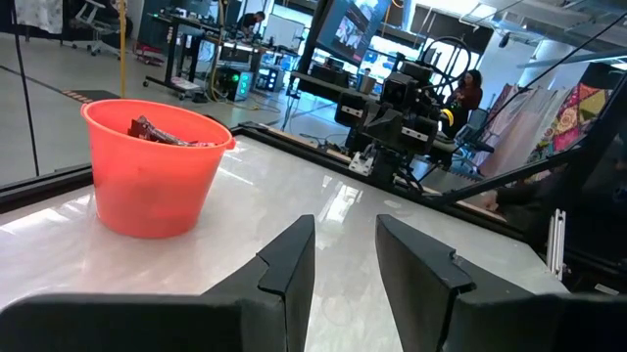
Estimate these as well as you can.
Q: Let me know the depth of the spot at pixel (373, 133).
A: About 563 mm
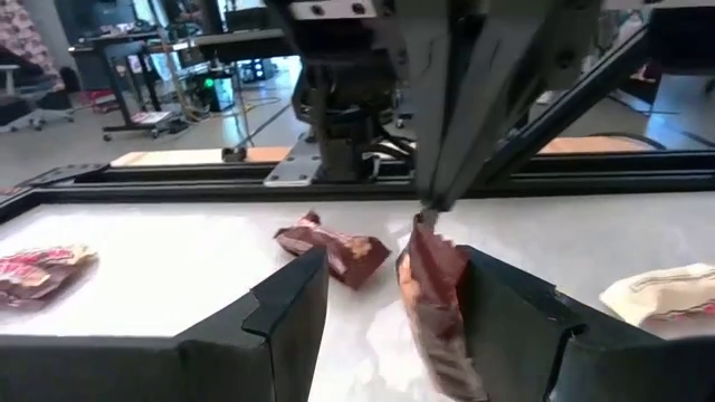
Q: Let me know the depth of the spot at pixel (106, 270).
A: About 307 mm
